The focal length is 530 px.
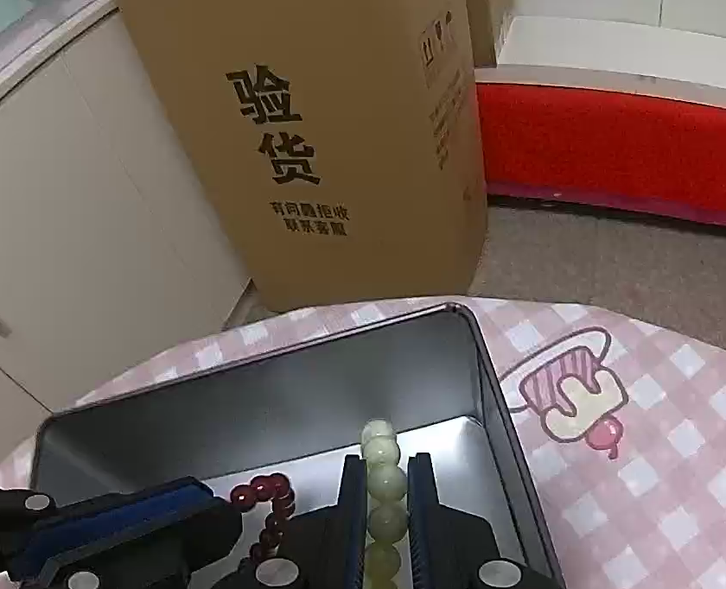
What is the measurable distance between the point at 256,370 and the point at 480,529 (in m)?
0.081

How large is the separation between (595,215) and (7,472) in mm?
1247

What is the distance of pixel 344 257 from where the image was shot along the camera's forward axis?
0.986m

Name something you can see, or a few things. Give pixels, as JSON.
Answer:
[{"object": "pale green bracelet", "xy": [385, 501]}]

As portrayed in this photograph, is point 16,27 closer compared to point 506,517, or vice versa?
point 506,517

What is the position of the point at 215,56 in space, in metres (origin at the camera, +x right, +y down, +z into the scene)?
(-0.218, -0.352, 0.712)

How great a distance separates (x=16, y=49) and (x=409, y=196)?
689 millimetres

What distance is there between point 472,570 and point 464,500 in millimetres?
95

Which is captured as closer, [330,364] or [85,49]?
[330,364]

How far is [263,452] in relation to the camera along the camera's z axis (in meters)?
0.186

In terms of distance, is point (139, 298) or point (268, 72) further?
point (139, 298)

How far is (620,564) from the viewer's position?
0.144m

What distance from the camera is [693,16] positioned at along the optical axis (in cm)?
97.3

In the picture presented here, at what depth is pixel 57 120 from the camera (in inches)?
26.18

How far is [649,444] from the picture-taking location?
167 millimetres

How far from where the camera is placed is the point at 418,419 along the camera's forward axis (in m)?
0.185

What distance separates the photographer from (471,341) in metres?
0.146

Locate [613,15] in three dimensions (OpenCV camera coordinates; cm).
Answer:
(59.1, -69.2, 106.6)
